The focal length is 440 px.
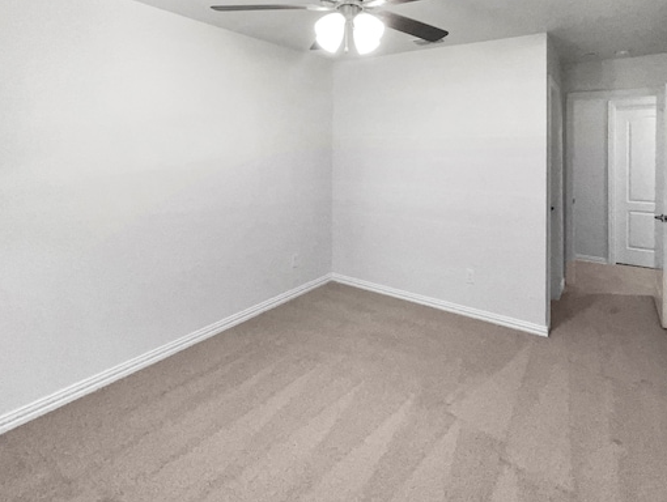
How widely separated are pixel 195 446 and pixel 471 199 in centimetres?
275

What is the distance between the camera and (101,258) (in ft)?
9.03

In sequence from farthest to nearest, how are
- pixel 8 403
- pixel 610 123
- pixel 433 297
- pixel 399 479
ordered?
pixel 610 123, pixel 433 297, pixel 8 403, pixel 399 479

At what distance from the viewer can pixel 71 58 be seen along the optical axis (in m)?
2.50

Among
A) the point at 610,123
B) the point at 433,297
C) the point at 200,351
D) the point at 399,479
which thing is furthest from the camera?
the point at 610,123

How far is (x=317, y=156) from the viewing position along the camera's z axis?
14.3 feet

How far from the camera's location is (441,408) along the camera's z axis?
2.45 metres

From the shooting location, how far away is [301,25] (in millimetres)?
3134

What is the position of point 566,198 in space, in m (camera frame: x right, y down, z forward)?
(2.49, -0.57, 4.56)

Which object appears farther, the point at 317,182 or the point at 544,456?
the point at 317,182

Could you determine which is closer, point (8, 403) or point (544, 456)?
point (544, 456)

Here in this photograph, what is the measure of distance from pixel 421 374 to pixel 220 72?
261cm

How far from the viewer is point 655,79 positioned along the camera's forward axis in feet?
13.0

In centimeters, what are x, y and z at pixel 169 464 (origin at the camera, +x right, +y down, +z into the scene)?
(-74, 97, 211)

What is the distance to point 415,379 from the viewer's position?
2.78 m

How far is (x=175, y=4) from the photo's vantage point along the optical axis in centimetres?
277

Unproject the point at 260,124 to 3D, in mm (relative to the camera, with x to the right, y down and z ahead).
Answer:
(-602, -1060, 3727)

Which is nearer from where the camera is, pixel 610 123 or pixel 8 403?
pixel 8 403

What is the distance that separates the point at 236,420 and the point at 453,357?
150 centimetres

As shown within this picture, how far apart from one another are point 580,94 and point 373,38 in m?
3.45

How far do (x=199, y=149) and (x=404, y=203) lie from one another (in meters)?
1.89

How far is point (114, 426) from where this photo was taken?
2.41 meters

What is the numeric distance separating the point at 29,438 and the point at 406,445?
1.88 metres
